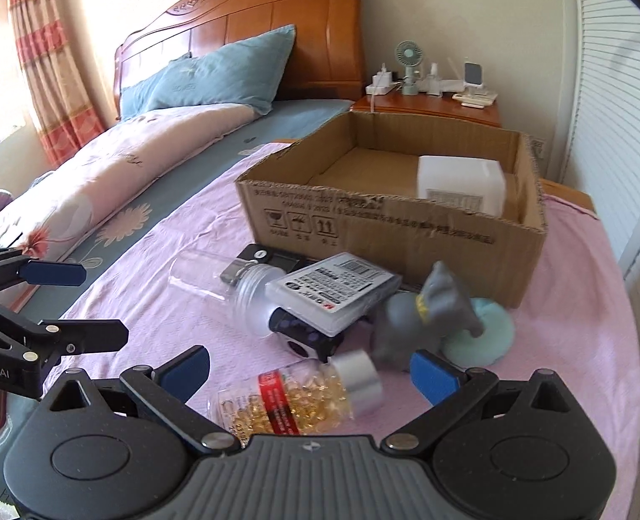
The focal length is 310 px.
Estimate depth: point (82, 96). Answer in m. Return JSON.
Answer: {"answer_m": 1.833}
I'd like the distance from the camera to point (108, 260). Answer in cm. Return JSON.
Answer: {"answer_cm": 49.4}
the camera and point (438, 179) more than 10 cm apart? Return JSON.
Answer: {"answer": true}
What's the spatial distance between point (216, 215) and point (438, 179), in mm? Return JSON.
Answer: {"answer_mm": 263}
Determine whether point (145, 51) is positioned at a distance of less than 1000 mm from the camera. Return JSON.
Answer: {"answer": false}
